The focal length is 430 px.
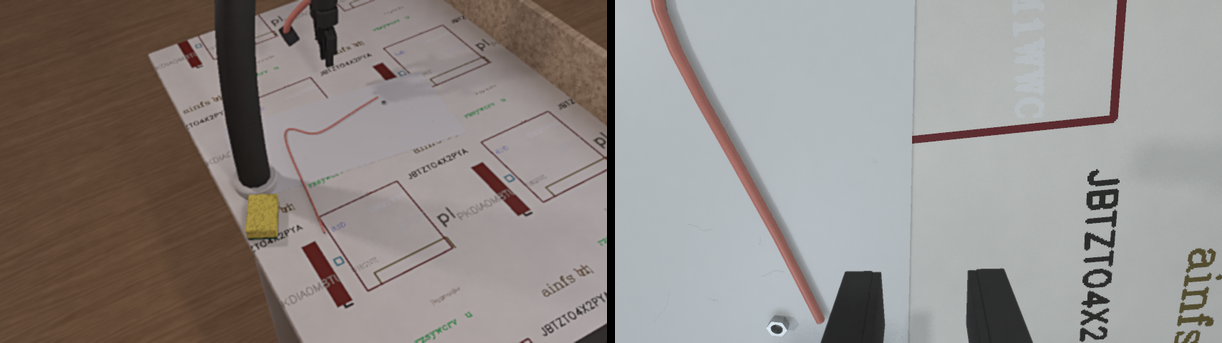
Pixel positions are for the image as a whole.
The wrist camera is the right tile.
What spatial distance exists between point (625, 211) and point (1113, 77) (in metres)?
0.231

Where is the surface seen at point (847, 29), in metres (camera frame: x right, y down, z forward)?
(-0.028, -0.057, 0.171)

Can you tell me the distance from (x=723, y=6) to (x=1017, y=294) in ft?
0.624

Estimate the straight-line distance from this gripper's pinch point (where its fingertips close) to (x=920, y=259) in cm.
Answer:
11.3

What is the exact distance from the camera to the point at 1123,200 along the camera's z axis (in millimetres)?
202

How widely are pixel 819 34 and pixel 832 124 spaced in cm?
3.8

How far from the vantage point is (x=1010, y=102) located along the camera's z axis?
184 millimetres

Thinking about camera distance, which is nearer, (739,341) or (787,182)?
(787,182)

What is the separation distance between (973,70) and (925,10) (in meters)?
0.031

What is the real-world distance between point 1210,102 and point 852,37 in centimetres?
15.3

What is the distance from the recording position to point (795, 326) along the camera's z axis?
234 mm

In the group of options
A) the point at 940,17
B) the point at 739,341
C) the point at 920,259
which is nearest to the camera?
the point at 940,17

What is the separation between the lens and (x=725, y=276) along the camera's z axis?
22.1cm

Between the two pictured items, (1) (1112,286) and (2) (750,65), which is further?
(1) (1112,286)

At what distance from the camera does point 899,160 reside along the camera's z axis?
19.4 cm

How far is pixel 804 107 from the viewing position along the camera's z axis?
18.5 centimetres

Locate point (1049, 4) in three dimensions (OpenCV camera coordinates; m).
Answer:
(0.051, -0.065, 0.168)

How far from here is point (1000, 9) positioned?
16.9cm

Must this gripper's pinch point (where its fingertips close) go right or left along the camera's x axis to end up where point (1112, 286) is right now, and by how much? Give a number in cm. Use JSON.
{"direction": "right", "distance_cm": 9.8}

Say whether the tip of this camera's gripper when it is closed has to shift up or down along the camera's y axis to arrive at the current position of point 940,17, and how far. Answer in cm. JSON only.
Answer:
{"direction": "up", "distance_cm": 9.2}

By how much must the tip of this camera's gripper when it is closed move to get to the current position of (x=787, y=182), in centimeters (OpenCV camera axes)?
(-6.2, -2.6, 9.4)

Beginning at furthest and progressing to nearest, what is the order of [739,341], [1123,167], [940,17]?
[739,341] → [1123,167] → [940,17]

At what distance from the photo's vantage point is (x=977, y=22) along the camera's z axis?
0.560ft

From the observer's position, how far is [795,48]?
17.5 cm

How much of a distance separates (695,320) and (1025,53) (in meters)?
0.217

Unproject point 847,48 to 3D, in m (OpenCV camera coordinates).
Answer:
(-0.029, -0.050, 0.174)
